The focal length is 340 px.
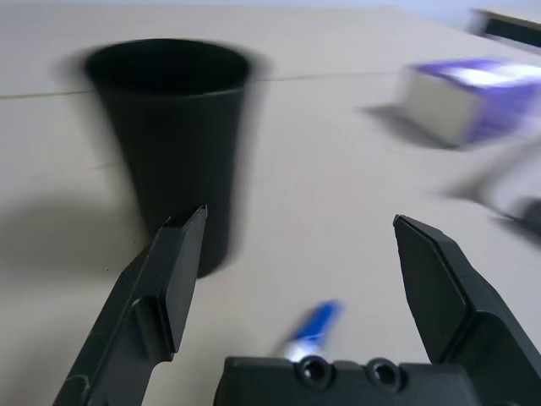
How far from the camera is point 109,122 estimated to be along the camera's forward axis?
146 mm

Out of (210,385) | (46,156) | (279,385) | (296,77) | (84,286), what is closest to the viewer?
(279,385)

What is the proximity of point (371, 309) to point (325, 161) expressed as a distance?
163 millimetres

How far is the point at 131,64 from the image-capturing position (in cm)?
17.1

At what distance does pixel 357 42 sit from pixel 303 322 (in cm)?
61.7

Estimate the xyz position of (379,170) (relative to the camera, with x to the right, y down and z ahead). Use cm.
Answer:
(10.6, -3.4, 32.3)

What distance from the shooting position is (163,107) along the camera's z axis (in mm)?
133

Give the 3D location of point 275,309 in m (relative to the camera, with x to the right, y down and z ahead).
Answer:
(0.004, 0.064, 0.204)

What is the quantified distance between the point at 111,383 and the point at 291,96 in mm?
424

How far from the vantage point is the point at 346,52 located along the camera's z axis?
59.9 cm

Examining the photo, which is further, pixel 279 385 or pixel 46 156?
pixel 46 156

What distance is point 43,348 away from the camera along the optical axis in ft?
0.585

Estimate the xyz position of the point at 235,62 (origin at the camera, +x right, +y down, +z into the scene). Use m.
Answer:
(-0.018, -0.075, 0.175)

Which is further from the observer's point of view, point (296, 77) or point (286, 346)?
point (296, 77)

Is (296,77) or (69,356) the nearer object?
(69,356)

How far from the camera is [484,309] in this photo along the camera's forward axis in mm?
76

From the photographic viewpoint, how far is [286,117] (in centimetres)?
39.5

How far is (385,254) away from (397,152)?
0.497 feet

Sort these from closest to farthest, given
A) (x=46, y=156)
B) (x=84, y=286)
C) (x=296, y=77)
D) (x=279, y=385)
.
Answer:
(x=279, y=385), (x=84, y=286), (x=46, y=156), (x=296, y=77)

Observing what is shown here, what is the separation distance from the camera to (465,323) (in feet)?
0.259

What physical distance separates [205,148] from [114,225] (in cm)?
13.6

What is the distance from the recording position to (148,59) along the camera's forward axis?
17.6cm

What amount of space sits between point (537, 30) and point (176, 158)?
1.289 metres
